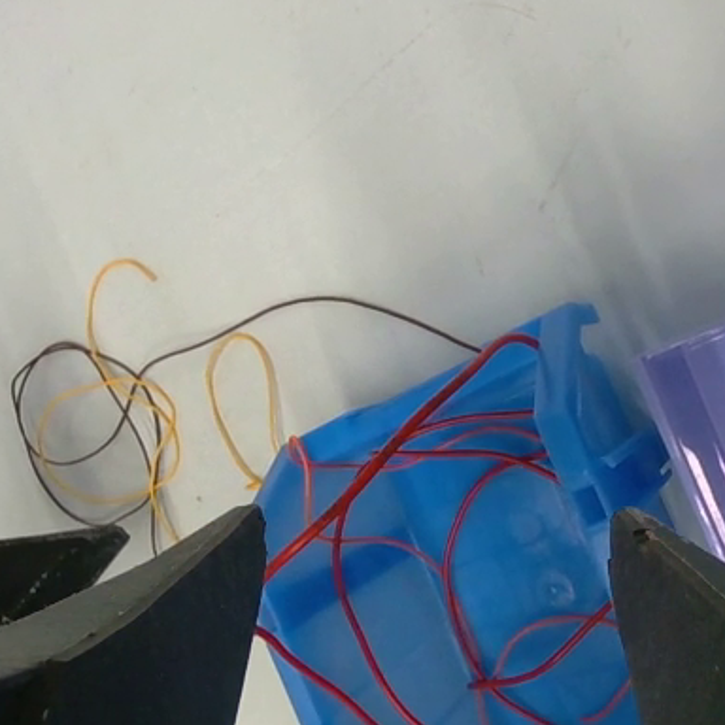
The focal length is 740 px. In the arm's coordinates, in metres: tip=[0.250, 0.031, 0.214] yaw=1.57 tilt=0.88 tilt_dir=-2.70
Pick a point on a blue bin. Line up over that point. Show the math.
Blue bin: at (531, 557)
Where the gripper would land: (569, 461)
Offset right in the picture ≈ -0.054 m
Offset up in the picture ≈ -0.065 m
Picture right, in the arm's axes = (cos(yaw), sin(yaw)) = (cos(1.57), sin(1.57)) = (0.001, 1.000)
Picture up, in the arm's axes = (-sin(yaw), cos(yaw)) = (-1.000, 0.001)
Move = offset right · picture right + offset up · picture up = -0.054 · (0.001, 1.000) + (-0.065) · (-1.000, 0.001) = (0.065, -0.054) m
Goal = tip + move = (0.250, 0.031) + (0.065, -0.054) = (0.315, -0.023) m
Length of the move = √(0.065² + (-0.054)²) = 0.085 m
Already lined up (within 0.02 m)? 0.085 ≥ 0.02, so no
